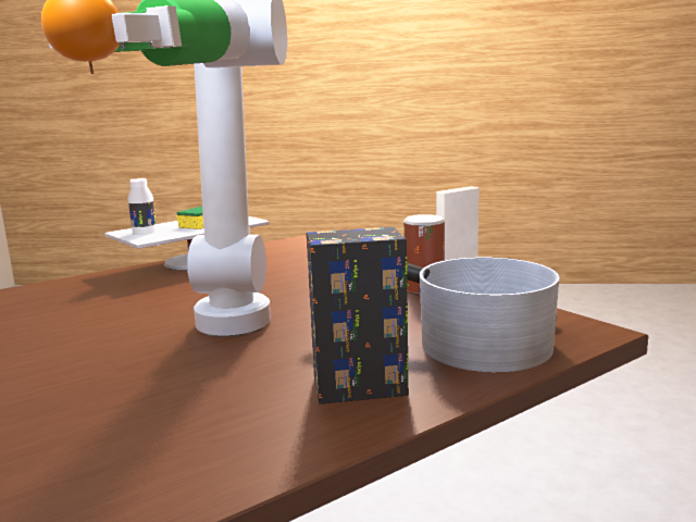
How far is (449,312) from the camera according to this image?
718 mm

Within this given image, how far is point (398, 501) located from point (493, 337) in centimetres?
136.4

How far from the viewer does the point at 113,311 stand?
3.217ft

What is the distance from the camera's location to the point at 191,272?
2.776 feet

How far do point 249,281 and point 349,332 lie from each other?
0.249 m

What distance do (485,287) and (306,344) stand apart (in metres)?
0.261

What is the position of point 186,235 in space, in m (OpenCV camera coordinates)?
(-0.305, -0.048, 1.161)

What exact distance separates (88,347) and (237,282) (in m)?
0.220

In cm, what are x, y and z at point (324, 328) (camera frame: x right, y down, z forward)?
(-2.4, 7.0, 63.4)

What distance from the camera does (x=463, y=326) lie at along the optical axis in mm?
712

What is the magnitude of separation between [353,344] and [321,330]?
1.51 inches

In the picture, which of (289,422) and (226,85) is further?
(226,85)

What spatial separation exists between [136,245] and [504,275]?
25.48 inches

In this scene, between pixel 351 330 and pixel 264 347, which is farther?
pixel 264 347

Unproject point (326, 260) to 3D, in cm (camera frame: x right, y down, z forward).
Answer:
(-2.1, -0.1, 61.6)

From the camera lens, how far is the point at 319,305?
24.68 inches

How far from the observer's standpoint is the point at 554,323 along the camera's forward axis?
74.2 cm

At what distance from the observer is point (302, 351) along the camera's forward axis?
2.607 feet

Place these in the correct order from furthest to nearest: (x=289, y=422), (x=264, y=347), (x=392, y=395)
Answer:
(x=264, y=347) > (x=392, y=395) > (x=289, y=422)

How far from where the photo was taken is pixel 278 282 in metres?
1.107

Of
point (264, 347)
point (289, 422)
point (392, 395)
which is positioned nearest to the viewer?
point (289, 422)

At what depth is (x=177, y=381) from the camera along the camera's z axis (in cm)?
72.3

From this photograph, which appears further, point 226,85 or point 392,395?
point 226,85
